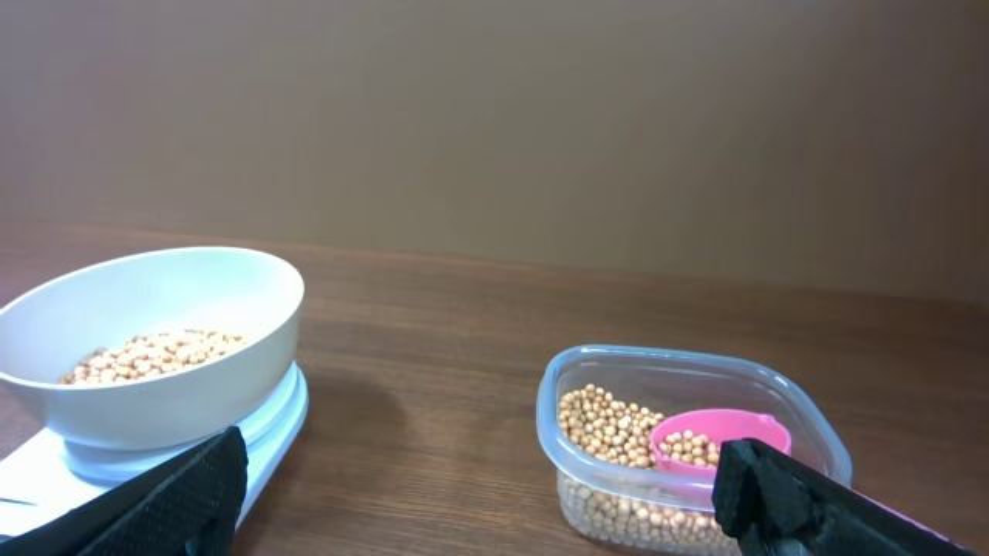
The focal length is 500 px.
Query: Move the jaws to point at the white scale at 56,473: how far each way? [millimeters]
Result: 248 millimetres left and 149 millimetres down
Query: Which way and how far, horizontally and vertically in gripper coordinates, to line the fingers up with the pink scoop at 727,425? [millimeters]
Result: 147 millimetres right and 141 millimetres down
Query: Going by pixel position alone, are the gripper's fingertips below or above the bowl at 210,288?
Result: below
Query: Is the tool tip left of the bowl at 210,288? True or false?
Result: false
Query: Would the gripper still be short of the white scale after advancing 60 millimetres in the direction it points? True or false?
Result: true
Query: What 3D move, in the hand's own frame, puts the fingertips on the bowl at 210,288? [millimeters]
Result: 212 millimetres left, 93 millimetres down and 266 millimetres forward
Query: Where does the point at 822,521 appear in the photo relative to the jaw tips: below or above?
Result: below
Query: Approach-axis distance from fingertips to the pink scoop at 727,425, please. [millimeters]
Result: 173 millimetres
